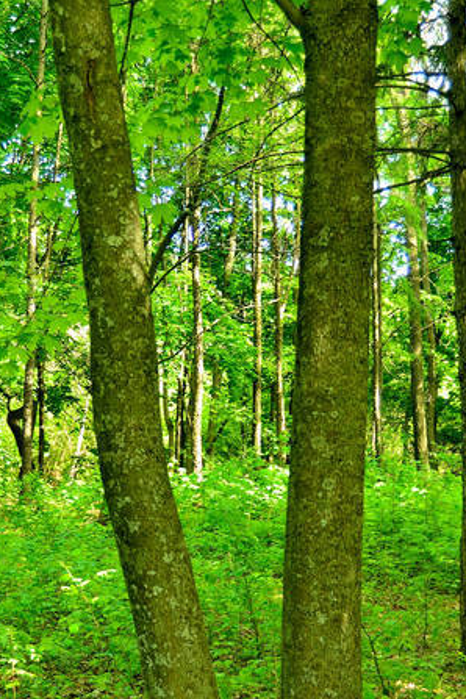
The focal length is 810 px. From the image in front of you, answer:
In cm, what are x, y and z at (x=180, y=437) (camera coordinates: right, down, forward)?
(-183, 300, 2756)

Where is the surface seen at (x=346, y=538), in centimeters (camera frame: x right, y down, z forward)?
(54, 90, 389)

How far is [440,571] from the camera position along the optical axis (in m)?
10.9

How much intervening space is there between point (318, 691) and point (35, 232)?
1201 cm

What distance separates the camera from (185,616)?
373cm

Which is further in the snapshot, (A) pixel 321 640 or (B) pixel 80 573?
(B) pixel 80 573

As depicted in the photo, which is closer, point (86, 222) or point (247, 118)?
point (86, 222)

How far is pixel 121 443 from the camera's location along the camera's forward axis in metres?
3.70

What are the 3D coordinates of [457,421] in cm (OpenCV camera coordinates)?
(825, 267, 3038)

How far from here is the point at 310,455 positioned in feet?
12.9

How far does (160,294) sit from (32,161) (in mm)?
5819

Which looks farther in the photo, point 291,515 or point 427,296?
point 427,296

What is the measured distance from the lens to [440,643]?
8260 mm

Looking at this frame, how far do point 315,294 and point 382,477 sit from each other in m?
10.9

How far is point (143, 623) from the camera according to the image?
373 cm

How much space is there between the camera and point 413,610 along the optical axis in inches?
363

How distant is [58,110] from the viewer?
4817 millimetres

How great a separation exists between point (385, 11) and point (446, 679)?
5.49 metres

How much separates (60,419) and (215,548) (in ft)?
45.8

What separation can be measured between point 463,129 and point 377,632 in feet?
16.1

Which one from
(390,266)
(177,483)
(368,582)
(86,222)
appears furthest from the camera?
(390,266)

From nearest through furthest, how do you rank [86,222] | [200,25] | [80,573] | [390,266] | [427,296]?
[86,222] < [200,25] < [80,573] < [427,296] < [390,266]

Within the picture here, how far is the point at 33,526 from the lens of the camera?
393 inches
